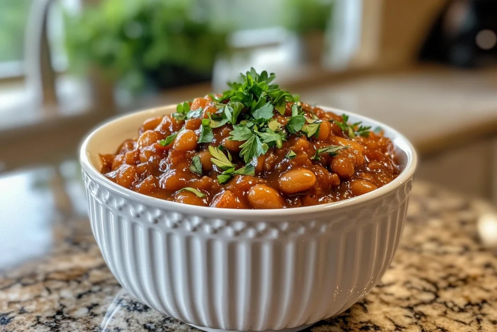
### Give me the range from the camera to the bean located at (296, 181). Reply in plain English.
The range from the camera to the bean located at (296, 181) is 341 mm.

### Report the depth value at the point at (139, 229). Reply in plain English.
The point at (139, 229) sits 334 mm from the camera.

### Q: distance between the bean located at (296, 181) and the bowl rim located at (246, 211)? Reply in plain English.
Measured in 3D, the distance from the bean located at (296, 181) to the bowl rim located at (246, 211) is 34 mm.

### Give me the range from the camera to the bowl rim located at (246, 211). Reply in plain English.
Seen from the camera, the bowl rim located at (246, 211) lies at a depth of 316 mm.

### Range to the point at (268, 168)? Reply in plain English.
The range from the camera to the point at (268, 168) is 355 mm.

### What's the depth of the point at (256, 228) in this frame? Reply in plain English.
The scene depth at the point at (256, 228) is 319 mm.

